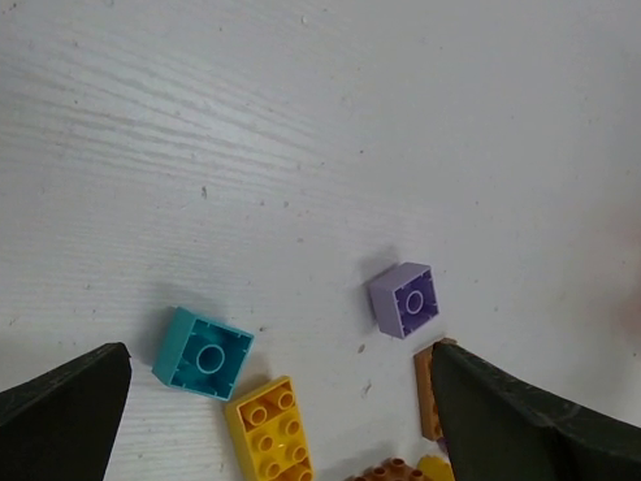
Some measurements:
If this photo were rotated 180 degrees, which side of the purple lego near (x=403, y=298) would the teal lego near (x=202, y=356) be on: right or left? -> Right
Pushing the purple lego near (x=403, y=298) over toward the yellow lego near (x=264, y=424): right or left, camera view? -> Left
